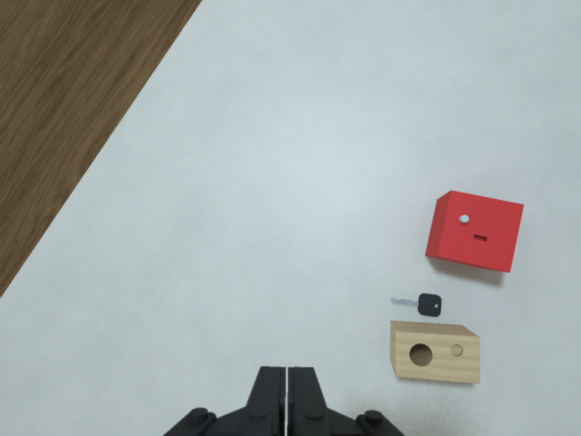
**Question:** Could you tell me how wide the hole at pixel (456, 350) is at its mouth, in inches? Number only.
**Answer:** 0.4

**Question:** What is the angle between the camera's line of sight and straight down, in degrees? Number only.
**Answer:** 11

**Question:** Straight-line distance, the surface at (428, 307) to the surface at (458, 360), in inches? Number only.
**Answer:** 2.8

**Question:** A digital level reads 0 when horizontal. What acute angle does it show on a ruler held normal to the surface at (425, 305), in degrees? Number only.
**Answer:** 90

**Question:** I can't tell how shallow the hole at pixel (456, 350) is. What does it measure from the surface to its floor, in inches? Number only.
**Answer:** 0.2

